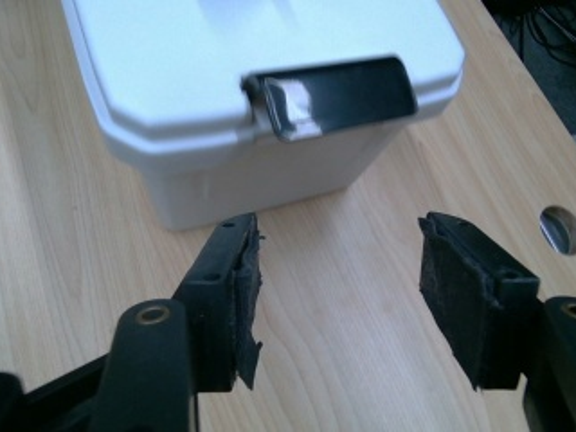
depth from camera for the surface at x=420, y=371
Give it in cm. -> 27.6 centimetres.
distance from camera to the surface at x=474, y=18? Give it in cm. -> 43.7 centimetres.
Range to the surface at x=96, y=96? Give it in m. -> 0.155 metres.
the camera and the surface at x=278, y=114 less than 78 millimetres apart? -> No.
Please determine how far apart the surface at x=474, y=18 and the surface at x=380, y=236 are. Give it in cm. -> 30.8 centimetres.
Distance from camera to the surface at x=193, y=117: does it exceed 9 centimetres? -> Yes.
